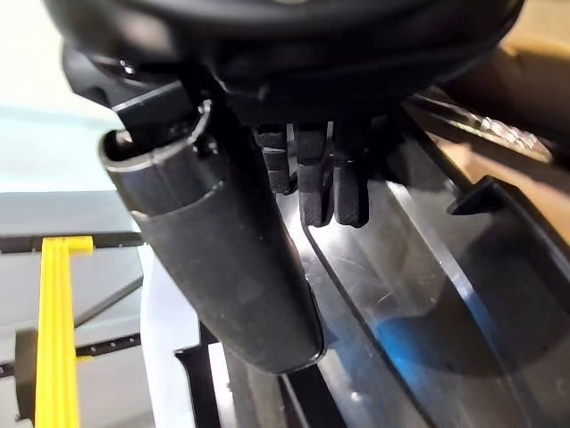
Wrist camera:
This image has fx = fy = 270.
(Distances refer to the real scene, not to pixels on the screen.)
Distance between the point at (270, 46) and the point at (321, 39) please
Use a full sentence. Answer: A straight line from the point at (270, 46) to the point at (321, 39) would be 0.9 cm long.
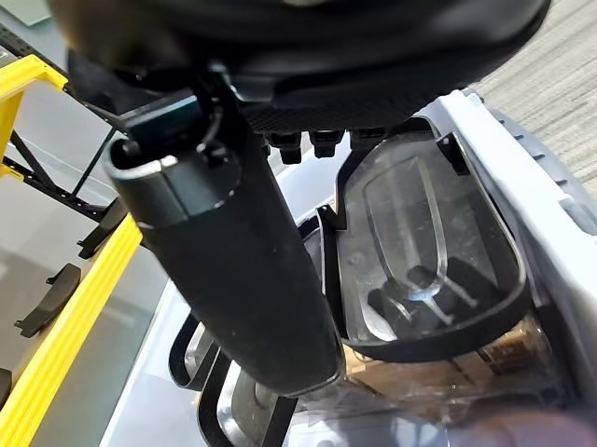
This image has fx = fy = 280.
Distance between the point at (250, 104) and the point at (215, 187) please
Use a full sentence. Answer: A straight line from the point at (250, 104) to the point at (215, 187) would be 2.0 cm long.
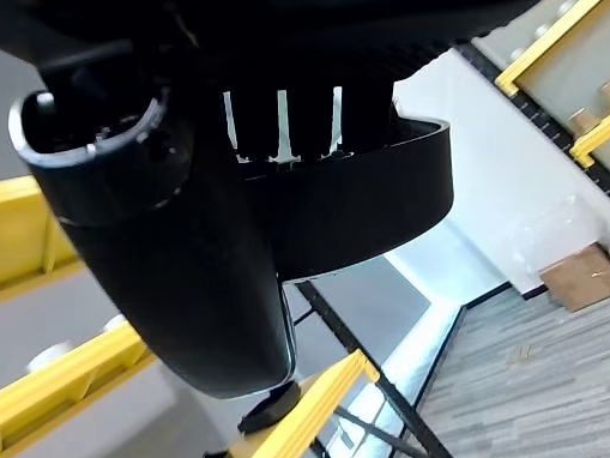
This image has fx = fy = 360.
Distance between the point at (222, 312) and the point at (332, 204) please
Use a full sentence. Answer: A straight line from the point at (222, 312) to the point at (332, 204) would be 3.5 cm long.
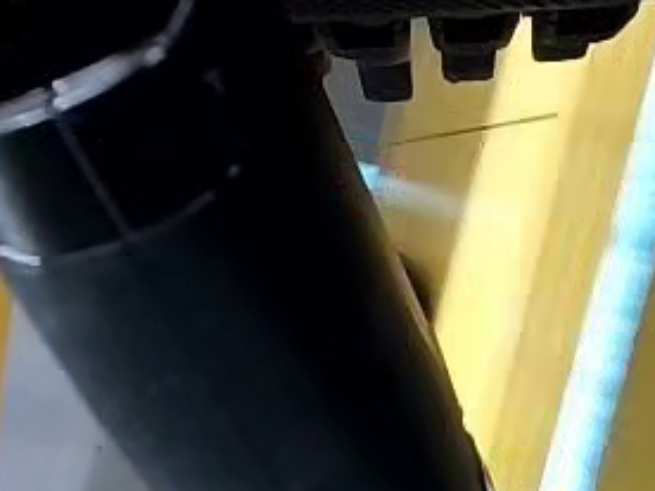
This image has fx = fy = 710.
Distance between the point at (449, 442) and the point at (383, 359) please
Use a full sentence. Answer: A straight line from the point at (449, 442) to the point at (383, 359) would be 1.5 cm long.
